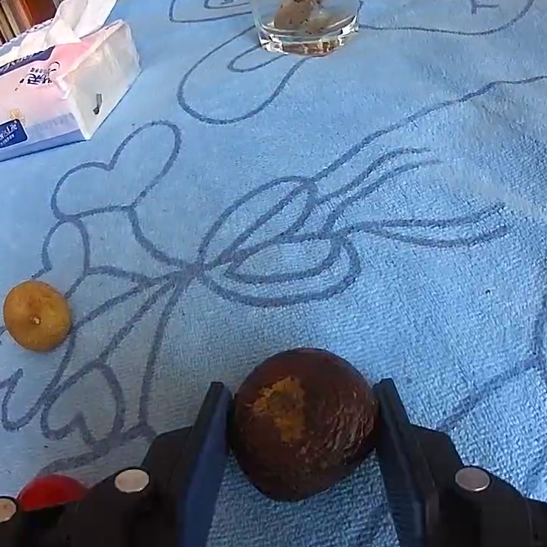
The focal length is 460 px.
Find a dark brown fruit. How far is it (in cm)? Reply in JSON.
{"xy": [303, 422], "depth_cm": 10.3}
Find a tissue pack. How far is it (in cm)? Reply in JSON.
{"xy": [48, 98], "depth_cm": 22.0}
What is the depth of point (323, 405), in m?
0.105
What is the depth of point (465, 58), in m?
0.221
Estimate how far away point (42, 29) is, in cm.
25.3
